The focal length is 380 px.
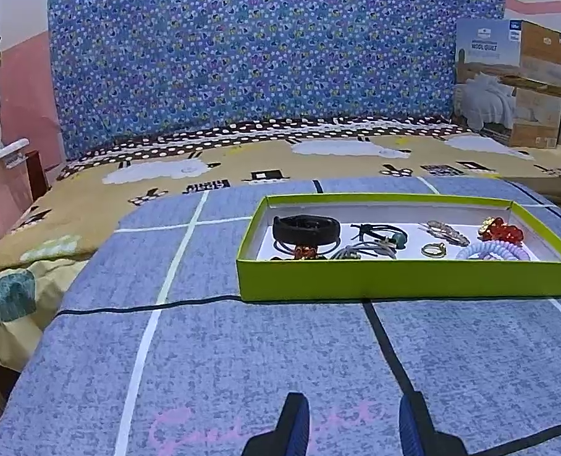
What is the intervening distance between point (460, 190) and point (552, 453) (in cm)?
42.6

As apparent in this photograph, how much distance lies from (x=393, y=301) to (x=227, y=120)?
1339 mm

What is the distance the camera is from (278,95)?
57.71 inches

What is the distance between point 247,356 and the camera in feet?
0.727

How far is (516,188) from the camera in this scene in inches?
20.21

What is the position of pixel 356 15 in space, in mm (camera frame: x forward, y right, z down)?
(1367, 260, -884)

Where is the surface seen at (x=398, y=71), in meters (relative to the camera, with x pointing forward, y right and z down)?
(1.479, 0.462, -0.686)

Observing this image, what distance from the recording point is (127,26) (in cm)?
126.1

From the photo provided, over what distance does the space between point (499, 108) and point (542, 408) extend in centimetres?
140.6

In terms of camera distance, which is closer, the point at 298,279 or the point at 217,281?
the point at 298,279

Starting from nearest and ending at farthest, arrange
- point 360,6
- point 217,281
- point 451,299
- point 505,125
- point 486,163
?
1. point 451,299
2. point 217,281
3. point 486,163
4. point 505,125
5. point 360,6

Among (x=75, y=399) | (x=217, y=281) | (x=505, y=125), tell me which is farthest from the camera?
(x=505, y=125)

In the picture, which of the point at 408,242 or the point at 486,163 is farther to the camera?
the point at 486,163

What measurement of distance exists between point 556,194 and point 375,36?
104.6cm

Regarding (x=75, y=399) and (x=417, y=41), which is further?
(x=417, y=41)

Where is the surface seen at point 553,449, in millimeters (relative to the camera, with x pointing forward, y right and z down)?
(126, 132, 104)

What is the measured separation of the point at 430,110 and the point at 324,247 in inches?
57.78

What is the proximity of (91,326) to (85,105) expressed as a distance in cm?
139.9

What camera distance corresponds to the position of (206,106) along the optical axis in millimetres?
1440

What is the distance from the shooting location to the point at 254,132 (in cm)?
138.6

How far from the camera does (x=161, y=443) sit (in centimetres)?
16.3

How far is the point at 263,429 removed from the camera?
0.170 metres

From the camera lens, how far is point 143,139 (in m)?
1.439
